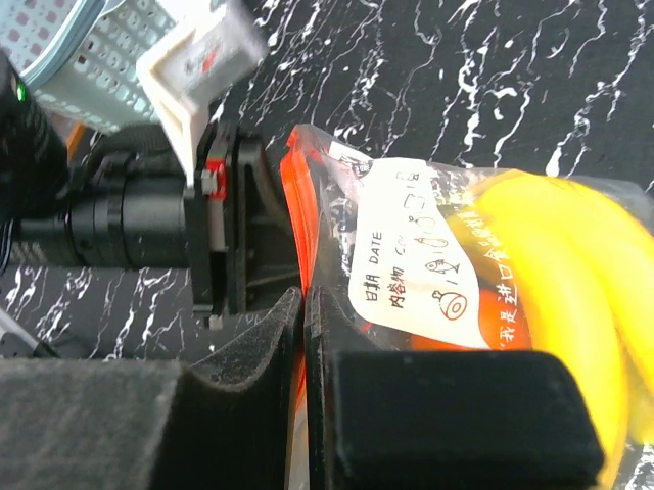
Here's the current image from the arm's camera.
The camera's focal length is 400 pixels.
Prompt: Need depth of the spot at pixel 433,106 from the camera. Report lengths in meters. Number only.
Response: 0.359

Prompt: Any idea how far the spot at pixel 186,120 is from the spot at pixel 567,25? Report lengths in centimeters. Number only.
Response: 32.6

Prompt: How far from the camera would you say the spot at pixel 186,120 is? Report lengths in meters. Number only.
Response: 0.169

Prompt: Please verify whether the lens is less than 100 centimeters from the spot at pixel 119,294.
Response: Yep.

